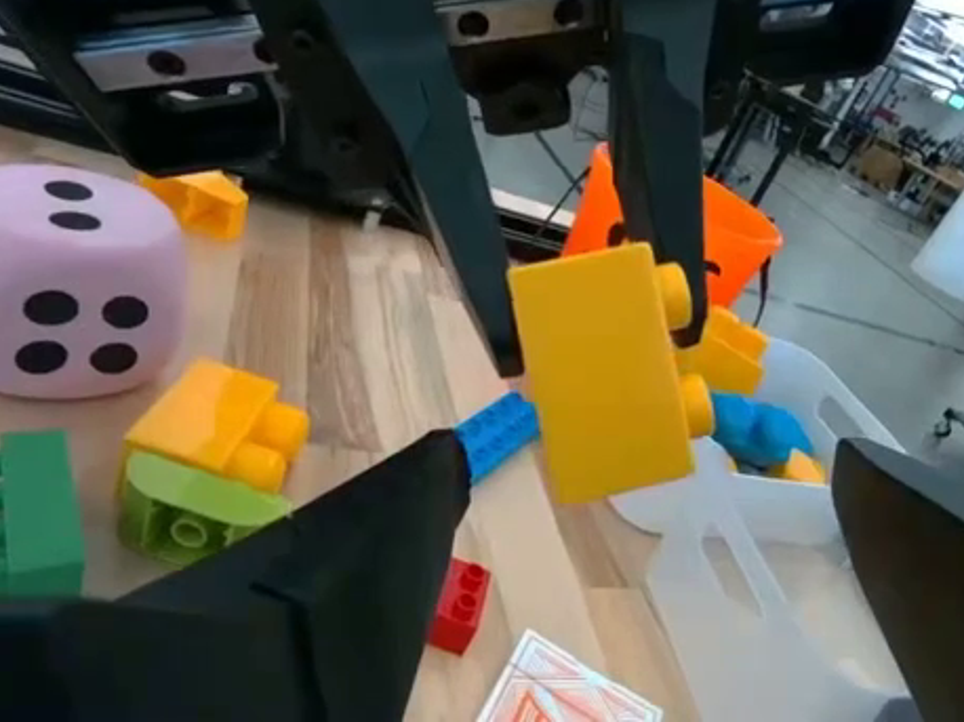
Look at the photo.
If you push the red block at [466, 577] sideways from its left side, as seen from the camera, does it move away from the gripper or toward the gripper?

toward the gripper

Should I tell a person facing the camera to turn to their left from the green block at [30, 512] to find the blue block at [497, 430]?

yes

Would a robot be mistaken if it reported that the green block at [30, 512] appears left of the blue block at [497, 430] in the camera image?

no

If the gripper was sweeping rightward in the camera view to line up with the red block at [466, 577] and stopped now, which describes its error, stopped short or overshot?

overshot

